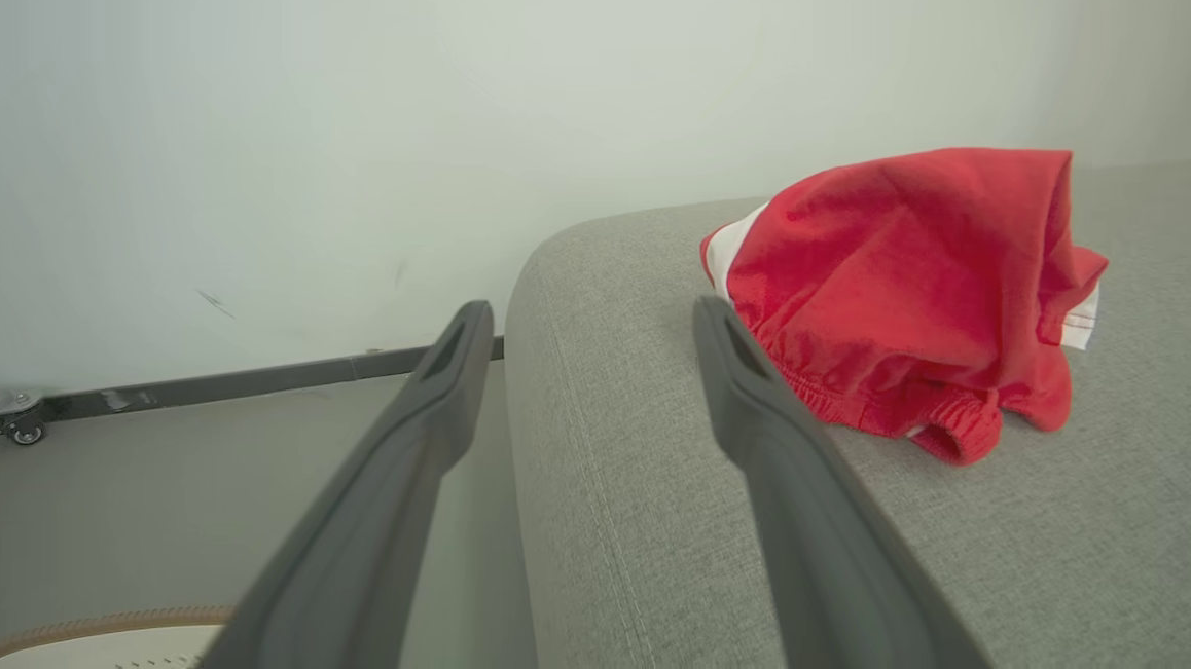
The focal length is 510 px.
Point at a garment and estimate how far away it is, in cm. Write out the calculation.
Position in the image: (906, 276)
Endpoints: (871, 161), (971, 462)
Size in pixels = sqrt((971 - 871)^2 + (462 - 161)^2) = 317 px
Physical size ≈ 12.8 cm
Distance from the camera = focal length * physical size / size in pixels = 510 * 12.8 / 317 = 20.6 cm
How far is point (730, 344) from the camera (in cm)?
9.1
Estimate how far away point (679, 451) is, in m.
0.256
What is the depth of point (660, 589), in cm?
21.6
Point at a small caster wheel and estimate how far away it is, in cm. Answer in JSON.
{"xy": [28, 434], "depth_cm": 74.7}
